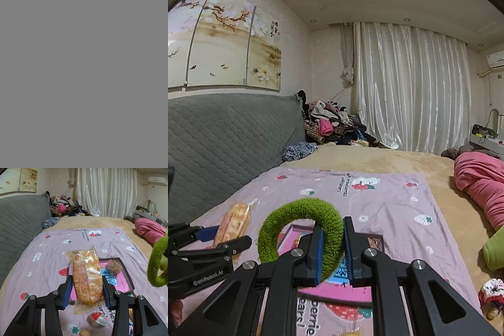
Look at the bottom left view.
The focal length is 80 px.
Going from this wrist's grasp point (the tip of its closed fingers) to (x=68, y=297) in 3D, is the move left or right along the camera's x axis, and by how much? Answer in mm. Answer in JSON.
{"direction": "left", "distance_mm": 25}

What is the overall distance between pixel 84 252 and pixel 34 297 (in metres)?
0.091

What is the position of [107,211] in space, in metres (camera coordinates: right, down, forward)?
(0.750, -1.346, 2.335)

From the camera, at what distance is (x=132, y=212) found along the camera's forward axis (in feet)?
7.936

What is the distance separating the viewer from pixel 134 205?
221.5 cm

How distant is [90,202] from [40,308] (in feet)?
8.389

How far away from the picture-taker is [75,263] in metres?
0.111

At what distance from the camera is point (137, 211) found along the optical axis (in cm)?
221.8

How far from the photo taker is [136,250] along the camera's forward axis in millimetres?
557

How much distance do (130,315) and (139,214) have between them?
305.4cm

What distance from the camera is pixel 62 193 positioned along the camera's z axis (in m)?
1.936

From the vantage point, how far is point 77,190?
187.8 cm

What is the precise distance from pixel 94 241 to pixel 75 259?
56.2 centimetres

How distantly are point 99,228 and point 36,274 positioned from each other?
0.776 m

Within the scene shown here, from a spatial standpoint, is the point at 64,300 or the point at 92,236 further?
the point at 92,236

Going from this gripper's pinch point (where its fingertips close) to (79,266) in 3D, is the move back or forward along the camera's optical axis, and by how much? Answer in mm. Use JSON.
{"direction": "back", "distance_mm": 20}

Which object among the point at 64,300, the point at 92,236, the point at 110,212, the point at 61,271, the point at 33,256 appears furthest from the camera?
the point at 110,212

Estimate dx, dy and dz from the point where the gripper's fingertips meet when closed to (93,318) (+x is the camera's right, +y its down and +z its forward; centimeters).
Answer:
(2.4, 18.4, 7.1)

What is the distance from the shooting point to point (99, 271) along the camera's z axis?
0.350 feet

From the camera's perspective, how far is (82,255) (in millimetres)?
117

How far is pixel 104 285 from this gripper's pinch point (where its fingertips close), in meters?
0.040

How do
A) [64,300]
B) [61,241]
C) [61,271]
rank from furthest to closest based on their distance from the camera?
[61,241]
[61,271]
[64,300]

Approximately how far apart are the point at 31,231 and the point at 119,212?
2.740 meters

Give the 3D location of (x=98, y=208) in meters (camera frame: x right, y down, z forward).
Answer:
(0.421, -1.358, 2.213)

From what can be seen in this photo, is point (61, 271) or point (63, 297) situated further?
point (61, 271)

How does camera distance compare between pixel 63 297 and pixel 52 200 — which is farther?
pixel 52 200

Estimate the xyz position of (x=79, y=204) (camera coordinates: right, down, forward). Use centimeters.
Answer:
(-14.1, -144.2, 211.0)
